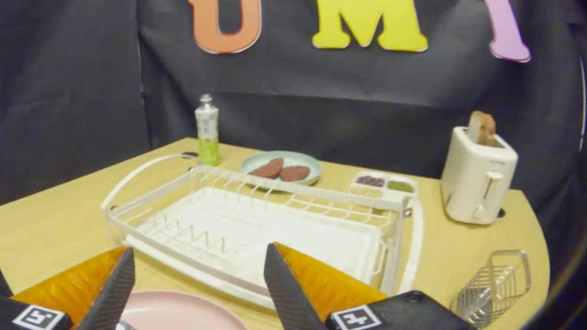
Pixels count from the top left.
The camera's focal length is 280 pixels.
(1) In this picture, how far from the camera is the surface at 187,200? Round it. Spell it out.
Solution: Fifty-one centimetres
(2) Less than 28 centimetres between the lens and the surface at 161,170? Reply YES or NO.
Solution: NO
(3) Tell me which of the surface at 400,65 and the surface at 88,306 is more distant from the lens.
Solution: The surface at 400,65
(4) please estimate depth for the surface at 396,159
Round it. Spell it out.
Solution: Seventy-seven centimetres
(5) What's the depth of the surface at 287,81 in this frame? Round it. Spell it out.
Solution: Eighty centimetres
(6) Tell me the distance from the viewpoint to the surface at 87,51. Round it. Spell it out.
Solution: Sixty-seven centimetres
